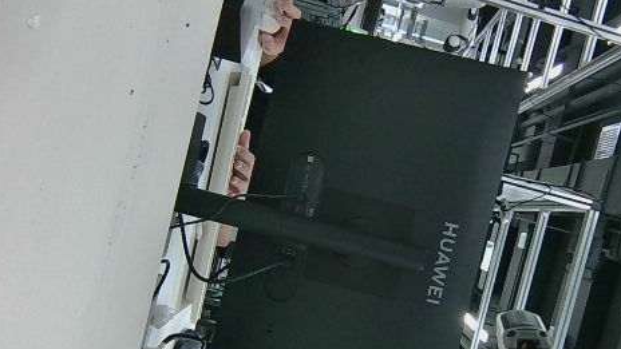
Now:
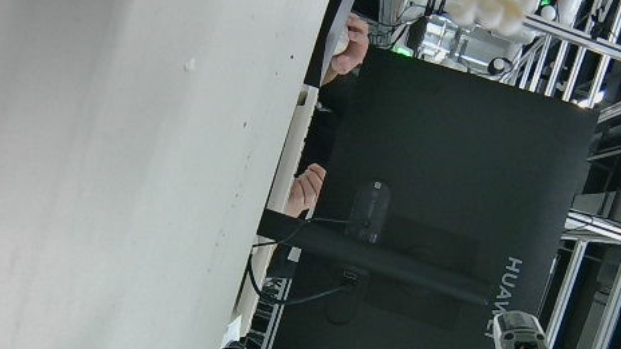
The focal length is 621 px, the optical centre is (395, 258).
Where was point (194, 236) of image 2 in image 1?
[81, 205]
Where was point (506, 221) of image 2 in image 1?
[440, 187]
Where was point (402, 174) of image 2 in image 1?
[334, 146]
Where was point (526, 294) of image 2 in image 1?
[464, 258]
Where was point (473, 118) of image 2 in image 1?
[401, 86]
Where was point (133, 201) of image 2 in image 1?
out of view
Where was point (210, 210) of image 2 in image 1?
[100, 180]
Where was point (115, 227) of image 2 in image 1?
out of view
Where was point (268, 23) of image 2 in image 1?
out of view
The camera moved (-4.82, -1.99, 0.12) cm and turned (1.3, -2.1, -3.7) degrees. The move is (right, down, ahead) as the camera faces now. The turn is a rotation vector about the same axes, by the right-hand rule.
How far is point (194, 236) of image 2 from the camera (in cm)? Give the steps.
Match in image 1: (81, 205)
Lens distortion: small
Corrected for the turn = (81, 205) rotated by (-1.3, 2.1, 3.7) degrees = (113, 201)
Shift in x = 113 − 194 = -81 px
Pixels from centre = 113 − 395 = -282 px
Depth = (focal length × move right − pixels from centre × move ahead) ÷ shift = (621 × (-4.82) − (-282) × 0.12) ÷ (-81) = (-2993.22 − (-33.84)) ÷ (-81) = -2959.38 ÷ (-81) = 36.5 cm
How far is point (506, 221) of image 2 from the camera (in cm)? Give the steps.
Match in image 1: (440, 187)
Lens distortion: small
Corrected for the turn = (440, 187) rotated by (-1.3, 2.1, 3.7) degrees = (467, 205)
Shift in x = 467 − 506 = -39 px
Pixels from centre = 467 − 395 = 72 px
Depth = (focal length × move right − pixels from centre × move ahead) ÷ shift = (621 × (-4.82) − 72 × 0.12) ÷ (-39) = (-2993.22 − 8.64) ÷ (-39) = -3001.86 ÷ (-39) = 77.0 cm
